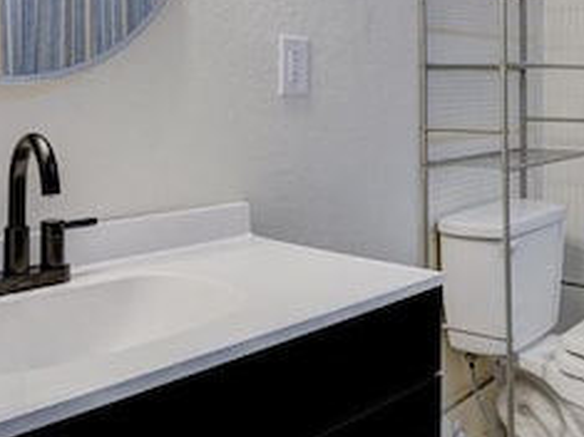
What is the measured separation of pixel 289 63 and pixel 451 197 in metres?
0.71

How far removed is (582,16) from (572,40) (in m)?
0.08

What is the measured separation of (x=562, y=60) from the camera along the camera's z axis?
224cm

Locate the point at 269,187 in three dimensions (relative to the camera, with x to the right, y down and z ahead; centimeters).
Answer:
(-4, -7, 150)

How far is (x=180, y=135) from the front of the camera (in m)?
1.34

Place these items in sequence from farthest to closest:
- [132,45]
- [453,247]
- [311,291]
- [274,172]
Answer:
[453,247], [274,172], [132,45], [311,291]

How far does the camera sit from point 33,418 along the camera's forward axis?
2.37 ft

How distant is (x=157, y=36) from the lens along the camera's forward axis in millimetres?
1284

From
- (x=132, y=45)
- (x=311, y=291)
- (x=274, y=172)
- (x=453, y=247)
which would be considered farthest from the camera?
(x=453, y=247)

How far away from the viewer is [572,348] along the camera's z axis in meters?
1.76

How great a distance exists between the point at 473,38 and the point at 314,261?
1077 mm

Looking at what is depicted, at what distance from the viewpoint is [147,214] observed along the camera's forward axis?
1303mm

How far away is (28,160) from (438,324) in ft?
2.18

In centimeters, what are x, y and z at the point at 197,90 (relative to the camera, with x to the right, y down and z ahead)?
(-17, -24, 135)

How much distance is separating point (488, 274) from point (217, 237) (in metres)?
0.77

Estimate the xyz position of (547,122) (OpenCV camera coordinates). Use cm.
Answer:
(83, -31, 226)

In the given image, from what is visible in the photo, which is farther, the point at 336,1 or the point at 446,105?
the point at 446,105

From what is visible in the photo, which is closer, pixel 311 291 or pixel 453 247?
pixel 311 291

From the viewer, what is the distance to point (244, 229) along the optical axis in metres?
1.43

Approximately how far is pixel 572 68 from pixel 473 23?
364 millimetres

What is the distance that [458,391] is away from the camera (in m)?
2.09

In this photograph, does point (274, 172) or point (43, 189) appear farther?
point (274, 172)

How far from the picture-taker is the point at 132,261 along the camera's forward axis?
1258mm
